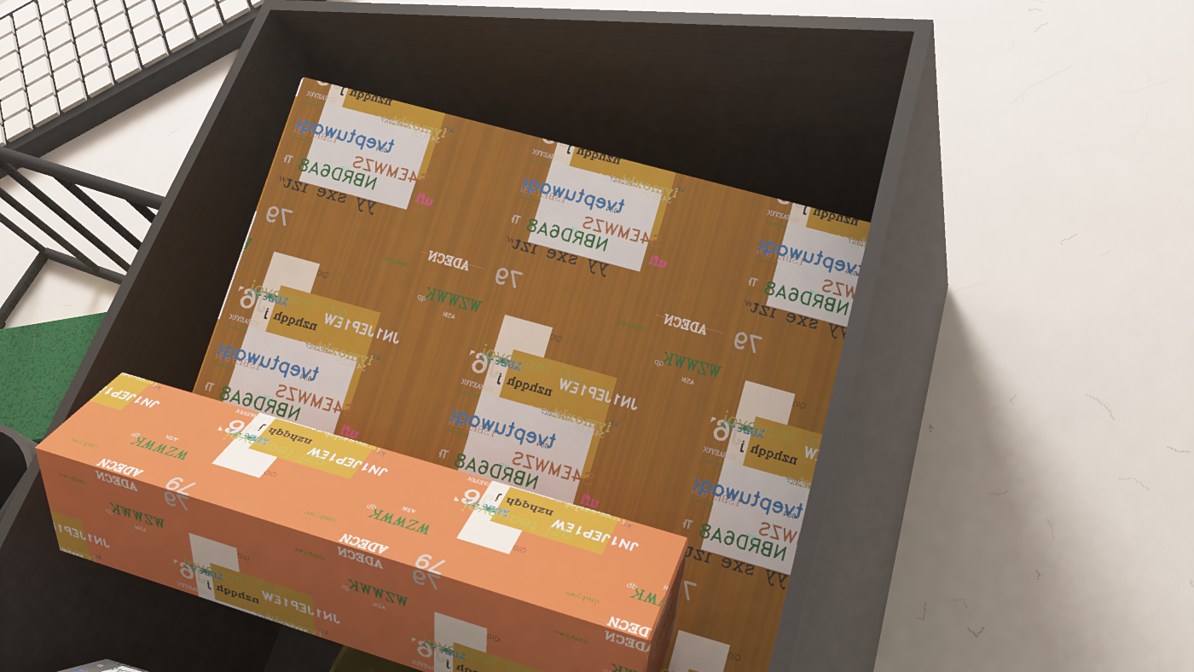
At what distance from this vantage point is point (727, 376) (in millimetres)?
375

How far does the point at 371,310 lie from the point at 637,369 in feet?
0.291

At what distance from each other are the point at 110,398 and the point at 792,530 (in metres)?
0.214

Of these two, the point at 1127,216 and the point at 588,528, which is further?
the point at 1127,216

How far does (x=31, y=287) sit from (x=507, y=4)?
0.317 meters

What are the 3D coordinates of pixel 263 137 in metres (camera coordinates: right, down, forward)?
(-0.134, -0.079, 0.474)

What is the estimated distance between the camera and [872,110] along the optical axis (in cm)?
41.6

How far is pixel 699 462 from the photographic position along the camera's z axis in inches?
14.57

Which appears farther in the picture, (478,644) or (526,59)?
(526,59)

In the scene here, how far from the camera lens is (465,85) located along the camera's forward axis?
477mm

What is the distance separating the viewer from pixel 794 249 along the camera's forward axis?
38.2 centimetres

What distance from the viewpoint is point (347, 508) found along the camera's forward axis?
1.095 feet

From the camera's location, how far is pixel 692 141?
0.466 m

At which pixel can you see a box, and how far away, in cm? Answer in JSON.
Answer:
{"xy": [356, 539], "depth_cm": 32.4}

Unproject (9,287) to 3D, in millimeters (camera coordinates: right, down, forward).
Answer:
(-339, -28, 684)

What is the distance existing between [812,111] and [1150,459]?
0.628ft

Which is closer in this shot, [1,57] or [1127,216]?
[1127,216]

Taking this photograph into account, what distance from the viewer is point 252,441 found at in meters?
0.354
